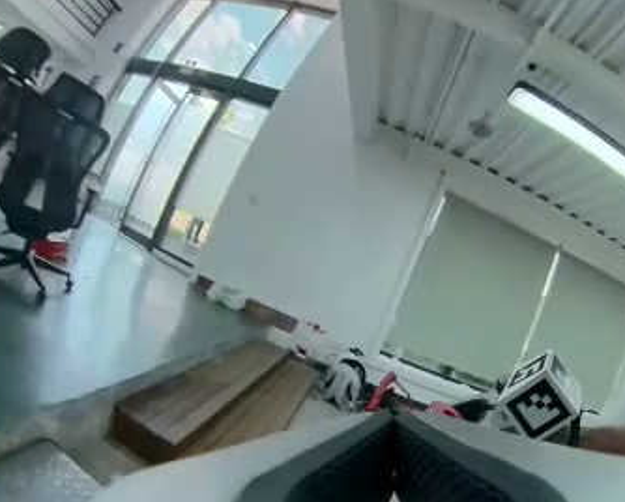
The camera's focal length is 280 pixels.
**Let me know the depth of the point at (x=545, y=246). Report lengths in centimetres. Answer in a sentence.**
Measured from the camera, the point at (x=545, y=246) is 271.8 cm away.

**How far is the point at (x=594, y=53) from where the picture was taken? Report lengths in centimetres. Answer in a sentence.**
The point at (x=594, y=53) lies at roughly 90.4 cm from the camera.

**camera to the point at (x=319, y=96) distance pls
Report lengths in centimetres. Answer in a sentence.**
From the viewpoint of this photo, the point at (x=319, y=96) is 335.6 cm away.

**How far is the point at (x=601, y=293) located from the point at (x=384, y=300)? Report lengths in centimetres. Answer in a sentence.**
The Euclidean distance from the point at (x=601, y=293) to the point at (x=384, y=300) measures 301.1 cm.

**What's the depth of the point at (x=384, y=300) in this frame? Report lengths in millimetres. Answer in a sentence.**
The depth of the point at (x=384, y=300) is 2949 mm.

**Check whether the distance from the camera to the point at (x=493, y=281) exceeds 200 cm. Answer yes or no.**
yes

